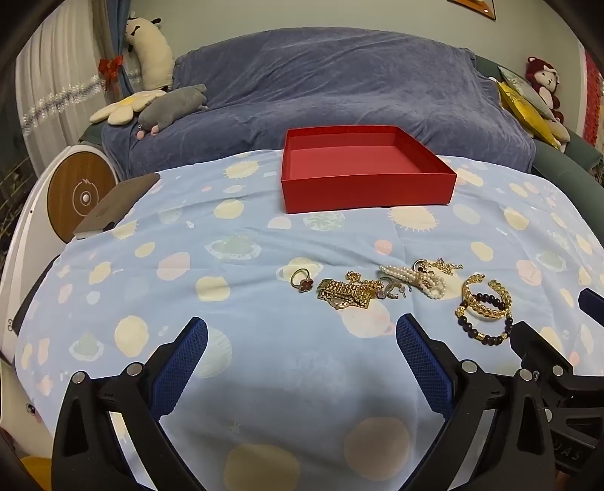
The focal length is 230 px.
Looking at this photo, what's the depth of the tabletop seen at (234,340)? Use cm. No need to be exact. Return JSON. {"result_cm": 18}
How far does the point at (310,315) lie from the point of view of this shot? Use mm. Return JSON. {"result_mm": 194}
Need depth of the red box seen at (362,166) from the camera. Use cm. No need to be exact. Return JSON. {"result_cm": 38}
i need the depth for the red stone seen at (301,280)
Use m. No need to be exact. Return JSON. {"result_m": 0.22}
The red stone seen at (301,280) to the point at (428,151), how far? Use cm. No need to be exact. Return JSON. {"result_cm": 30}
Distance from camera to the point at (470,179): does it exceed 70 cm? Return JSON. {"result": false}
